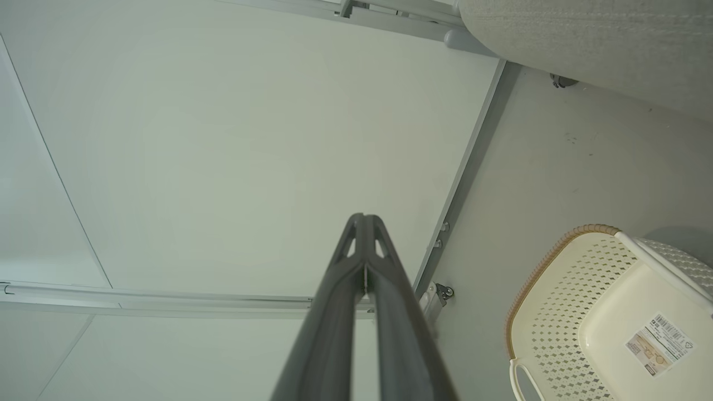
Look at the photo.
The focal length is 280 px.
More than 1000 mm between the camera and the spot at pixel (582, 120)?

No

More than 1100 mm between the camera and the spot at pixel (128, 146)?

No

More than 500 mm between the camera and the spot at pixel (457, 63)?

Yes

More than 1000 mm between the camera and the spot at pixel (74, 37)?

No

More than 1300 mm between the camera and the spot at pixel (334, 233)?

No

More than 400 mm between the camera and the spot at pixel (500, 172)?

Yes

